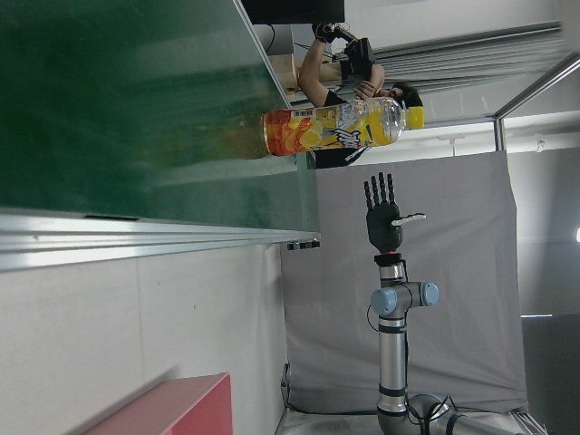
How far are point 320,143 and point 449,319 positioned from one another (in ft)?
4.315

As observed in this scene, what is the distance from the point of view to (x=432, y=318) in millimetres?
1668

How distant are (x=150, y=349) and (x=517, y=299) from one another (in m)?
1.478

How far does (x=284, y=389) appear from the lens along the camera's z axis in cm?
160.1

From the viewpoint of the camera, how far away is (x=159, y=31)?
0.260 metres

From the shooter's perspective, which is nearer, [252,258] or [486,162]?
[252,258]

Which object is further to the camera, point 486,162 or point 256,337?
point 486,162

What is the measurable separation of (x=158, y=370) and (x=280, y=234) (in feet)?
0.931

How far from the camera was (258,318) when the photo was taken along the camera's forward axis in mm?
1303

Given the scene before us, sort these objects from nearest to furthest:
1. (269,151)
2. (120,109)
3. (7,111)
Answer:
1. (7,111)
2. (120,109)
3. (269,151)

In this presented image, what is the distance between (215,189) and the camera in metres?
0.353

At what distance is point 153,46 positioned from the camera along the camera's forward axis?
24.7 cm

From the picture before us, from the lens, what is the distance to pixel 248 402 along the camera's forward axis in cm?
112.6

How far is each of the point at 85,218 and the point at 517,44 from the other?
3.043 meters

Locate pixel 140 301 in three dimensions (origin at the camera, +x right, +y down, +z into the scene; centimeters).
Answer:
(-21.9, 12.3, 61.0)

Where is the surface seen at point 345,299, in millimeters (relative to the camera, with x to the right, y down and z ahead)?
(223, 338, 1717)

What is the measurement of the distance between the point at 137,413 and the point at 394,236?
954 mm

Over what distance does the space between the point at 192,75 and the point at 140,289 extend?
39.5cm

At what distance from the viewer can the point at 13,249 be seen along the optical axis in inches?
5.47

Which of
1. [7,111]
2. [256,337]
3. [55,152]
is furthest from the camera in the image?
[256,337]

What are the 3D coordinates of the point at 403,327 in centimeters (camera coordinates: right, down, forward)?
(32.7, 32.2, 121.7)

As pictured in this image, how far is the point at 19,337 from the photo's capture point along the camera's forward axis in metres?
0.387

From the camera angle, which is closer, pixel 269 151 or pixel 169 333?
pixel 269 151
